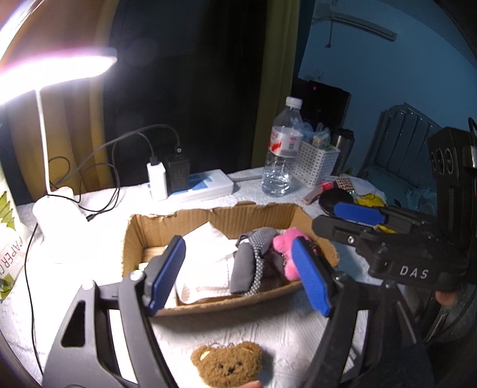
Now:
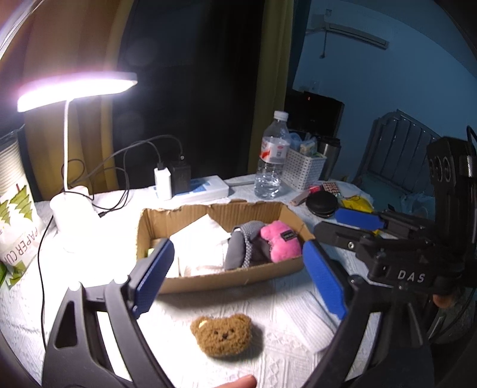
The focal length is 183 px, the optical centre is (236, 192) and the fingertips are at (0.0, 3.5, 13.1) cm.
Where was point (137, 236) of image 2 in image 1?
[123, 251]
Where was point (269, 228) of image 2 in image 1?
[283, 237]
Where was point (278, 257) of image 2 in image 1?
[293, 273]
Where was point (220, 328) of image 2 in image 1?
[225, 361]
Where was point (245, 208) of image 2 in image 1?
[253, 212]
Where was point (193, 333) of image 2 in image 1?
[195, 365]
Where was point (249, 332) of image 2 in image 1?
[259, 363]
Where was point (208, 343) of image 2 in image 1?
[212, 378]
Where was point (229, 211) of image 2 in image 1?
[235, 216]
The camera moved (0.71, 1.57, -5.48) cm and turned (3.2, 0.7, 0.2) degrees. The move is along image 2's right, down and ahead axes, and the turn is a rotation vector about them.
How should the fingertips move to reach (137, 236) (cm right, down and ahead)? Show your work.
In image 1: (123, 251)
Lens distortion: too large to triangulate
Estimated depth: about 21.6 cm
Right of the camera: about -13.4 cm
Down from the camera: about 5.9 cm
From the fingertips = (right, down, depth) - fingertips = (-13.4, 5.9, 21.6) - (0.0, 3.5, 13.1) = (-13.4, 2.4, 8.5) cm
Between the fingers? no
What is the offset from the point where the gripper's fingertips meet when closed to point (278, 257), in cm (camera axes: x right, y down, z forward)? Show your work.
In image 1: (293, 273)
Lens distortion: too large to triangulate
Estimated depth: about 24.7 cm
Right of the camera: about 5.9 cm
Down from the camera: about 9.3 cm
From the fingertips = (right, down, depth) - fingertips = (5.9, 9.3, 24.7) - (0.0, 3.5, 13.1) = (5.9, 5.8, 11.6) cm
Between the fingers? no
